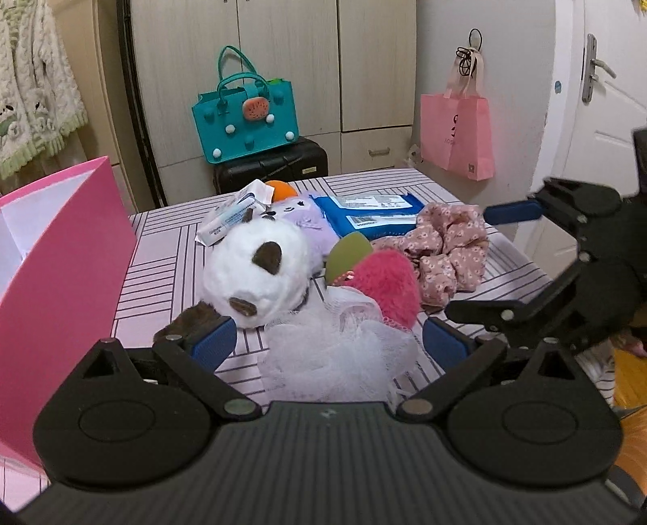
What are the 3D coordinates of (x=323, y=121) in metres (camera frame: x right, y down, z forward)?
(-0.013, -0.481, 1.065)

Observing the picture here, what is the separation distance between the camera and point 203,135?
765 mm

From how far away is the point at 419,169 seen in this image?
46.52 inches

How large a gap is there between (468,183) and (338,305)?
0.98m

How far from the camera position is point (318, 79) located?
962 mm

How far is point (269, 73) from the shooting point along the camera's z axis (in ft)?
2.91

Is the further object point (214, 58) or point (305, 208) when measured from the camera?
point (214, 58)

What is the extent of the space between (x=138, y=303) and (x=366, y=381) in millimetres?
209

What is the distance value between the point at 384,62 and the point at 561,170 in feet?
2.48

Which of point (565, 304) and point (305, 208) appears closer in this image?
point (565, 304)

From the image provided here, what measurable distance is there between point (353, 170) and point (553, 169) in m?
0.79

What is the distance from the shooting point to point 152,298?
238 millimetres

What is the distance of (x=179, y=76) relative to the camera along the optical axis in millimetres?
774

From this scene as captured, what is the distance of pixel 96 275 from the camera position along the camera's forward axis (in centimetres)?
19.8

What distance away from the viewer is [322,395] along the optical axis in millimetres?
147

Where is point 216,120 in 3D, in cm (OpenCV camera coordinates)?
(-31.0, -36.3, 75.4)

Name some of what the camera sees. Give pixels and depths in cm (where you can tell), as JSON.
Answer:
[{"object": "pompom", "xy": [388, 283], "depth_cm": 18.8}, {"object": "plush", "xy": [259, 275], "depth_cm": 17.8}, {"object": "mesh puff", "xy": [336, 355]}, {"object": "counter", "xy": [162, 259], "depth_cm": 28.2}]

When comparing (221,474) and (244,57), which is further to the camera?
(244,57)
